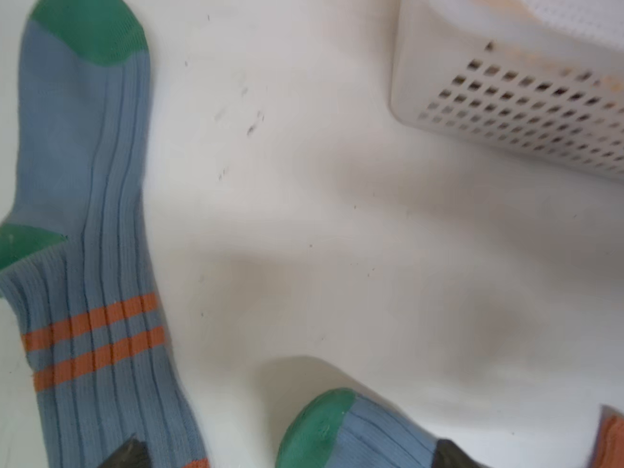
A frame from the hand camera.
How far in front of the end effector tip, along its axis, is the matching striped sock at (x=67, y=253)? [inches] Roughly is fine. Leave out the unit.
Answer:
4
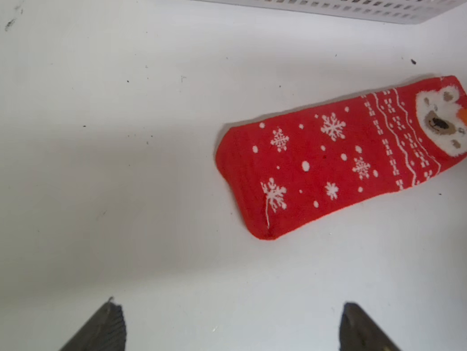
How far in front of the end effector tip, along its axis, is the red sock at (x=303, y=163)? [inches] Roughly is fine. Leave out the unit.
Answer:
5
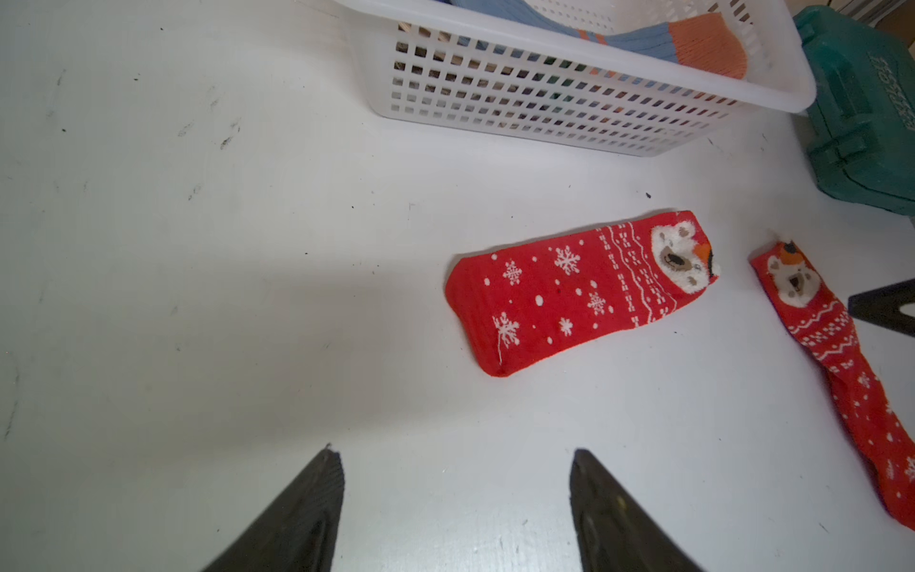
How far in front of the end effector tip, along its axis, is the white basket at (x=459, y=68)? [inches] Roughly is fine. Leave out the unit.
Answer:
6
